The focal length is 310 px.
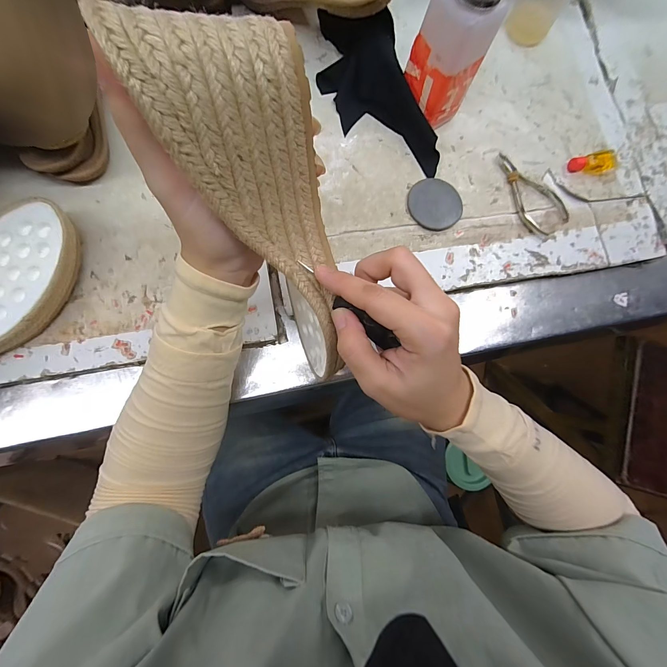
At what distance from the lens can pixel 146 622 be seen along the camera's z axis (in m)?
0.167

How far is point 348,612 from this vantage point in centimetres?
20.6

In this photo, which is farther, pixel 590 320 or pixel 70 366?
pixel 590 320

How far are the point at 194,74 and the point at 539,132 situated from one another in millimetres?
399

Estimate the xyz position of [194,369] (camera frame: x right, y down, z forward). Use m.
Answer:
(-0.096, 0.025, 0.212)

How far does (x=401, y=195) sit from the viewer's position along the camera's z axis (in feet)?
1.065

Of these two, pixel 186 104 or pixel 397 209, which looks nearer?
pixel 186 104

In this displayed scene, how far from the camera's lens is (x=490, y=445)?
21.2 cm

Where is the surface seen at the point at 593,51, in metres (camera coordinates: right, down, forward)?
(0.321, -0.348, 0.380)

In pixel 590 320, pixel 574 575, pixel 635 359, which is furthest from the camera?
pixel 635 359

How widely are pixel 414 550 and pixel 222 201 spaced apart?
0.278 meters

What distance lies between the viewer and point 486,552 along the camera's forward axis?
0.238 metres

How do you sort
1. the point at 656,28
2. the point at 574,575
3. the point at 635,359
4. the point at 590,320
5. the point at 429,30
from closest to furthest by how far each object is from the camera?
the point at 574,575 < the point at 429,30 < the point at 590,320 < the point at 656,28 < the point at 635,359

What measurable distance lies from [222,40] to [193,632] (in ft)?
1.016

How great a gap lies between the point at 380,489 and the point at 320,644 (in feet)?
0.626

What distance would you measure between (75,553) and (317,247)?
0.251 meters

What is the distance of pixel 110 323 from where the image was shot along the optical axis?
0.906ft

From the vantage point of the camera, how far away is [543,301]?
0.343m

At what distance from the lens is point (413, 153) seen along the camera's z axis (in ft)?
1.095

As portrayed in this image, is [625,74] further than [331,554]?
Yes

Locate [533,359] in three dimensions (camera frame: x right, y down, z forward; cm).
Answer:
(81.9, 10.5, 125.6)

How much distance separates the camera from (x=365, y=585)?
0.220m

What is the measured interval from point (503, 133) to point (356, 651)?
484 mm
